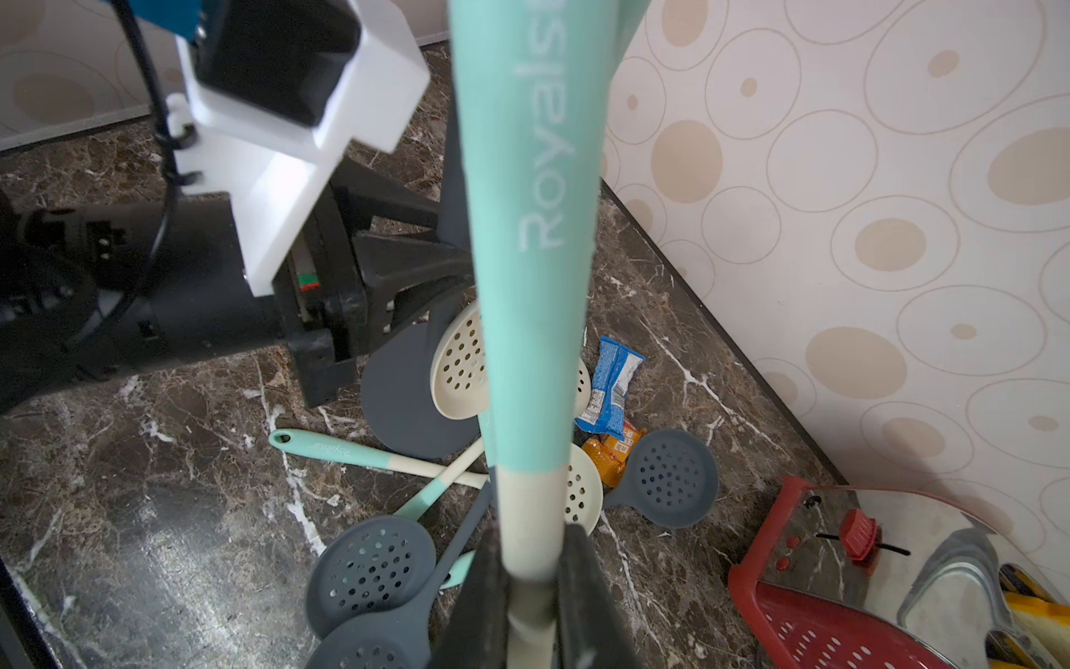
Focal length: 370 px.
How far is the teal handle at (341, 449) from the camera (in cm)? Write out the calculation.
Real size ≈ 11.0 cm
Edges: (268, 436), (389, 459)
Size in the image = √((389 - 268)² + (459 - 436)²) = 123 px
Depth = focal length × real size / size in the image = 370 × 11.0 / 123 = 33.1 cm
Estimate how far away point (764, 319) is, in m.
0.55
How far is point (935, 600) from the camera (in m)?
0.30
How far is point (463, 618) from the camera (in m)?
0.06
